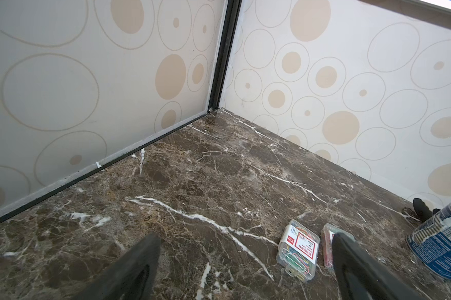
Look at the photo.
Is the blue-labelled tin can right of the gripper or left of it?
Right.

Is the gripper going to be short of the blue-labelled tin can even after moving 0.3 meters in the direction it points? (Y/N)
N.

